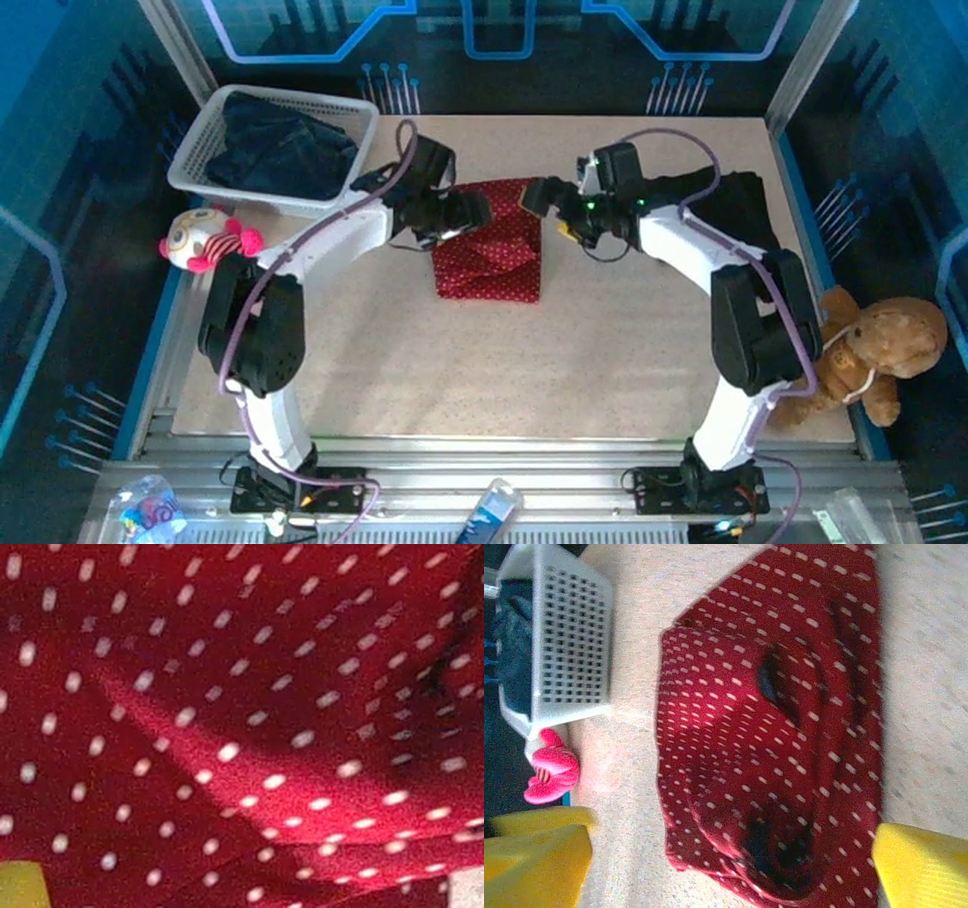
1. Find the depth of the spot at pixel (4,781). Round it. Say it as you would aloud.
sixteen centimetres
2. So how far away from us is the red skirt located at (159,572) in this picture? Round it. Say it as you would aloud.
eighteen centimetres
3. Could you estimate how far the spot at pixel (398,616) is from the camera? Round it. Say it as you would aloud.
twenty centimetres
